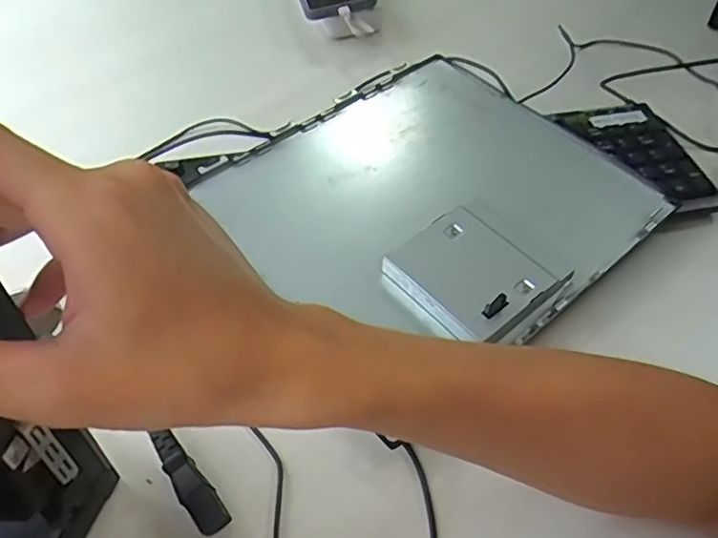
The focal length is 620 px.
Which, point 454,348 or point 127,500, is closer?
point 454,348

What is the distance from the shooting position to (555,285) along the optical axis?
0.412 meters

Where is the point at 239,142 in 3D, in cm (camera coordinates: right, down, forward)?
(-9.9, -10.5, 51.3)

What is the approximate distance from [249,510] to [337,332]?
0.550 ft

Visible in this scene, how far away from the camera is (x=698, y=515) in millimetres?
284

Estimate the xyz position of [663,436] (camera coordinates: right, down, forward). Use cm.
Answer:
(12.8, 7.1, 26.1)

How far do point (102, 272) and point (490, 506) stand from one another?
0.772ft

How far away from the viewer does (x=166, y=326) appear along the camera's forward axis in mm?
192

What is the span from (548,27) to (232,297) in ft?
1.871

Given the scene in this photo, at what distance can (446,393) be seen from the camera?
23.7 centimetres

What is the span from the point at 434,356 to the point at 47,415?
138 millimetres

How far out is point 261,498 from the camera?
1.145 feet

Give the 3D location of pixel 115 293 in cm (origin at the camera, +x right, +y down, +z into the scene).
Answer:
(-7.3, 0.7, 18.5)

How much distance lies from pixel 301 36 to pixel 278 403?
58.0cm

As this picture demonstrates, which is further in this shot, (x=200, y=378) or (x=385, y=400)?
(x=385, y=400)

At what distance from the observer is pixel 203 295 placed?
201mm

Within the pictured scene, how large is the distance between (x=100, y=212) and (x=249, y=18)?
1.968 feet

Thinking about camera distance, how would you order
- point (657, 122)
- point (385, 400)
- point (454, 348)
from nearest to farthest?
point (385, 400)
point (454, 348)
point (657, 122)

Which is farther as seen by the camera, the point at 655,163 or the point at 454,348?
the point at 655,163

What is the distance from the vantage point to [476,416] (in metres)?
0.243

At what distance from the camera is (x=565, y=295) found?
16.23 inches

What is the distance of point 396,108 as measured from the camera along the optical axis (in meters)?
0.547

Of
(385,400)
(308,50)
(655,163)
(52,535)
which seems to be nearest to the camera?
(385,400)
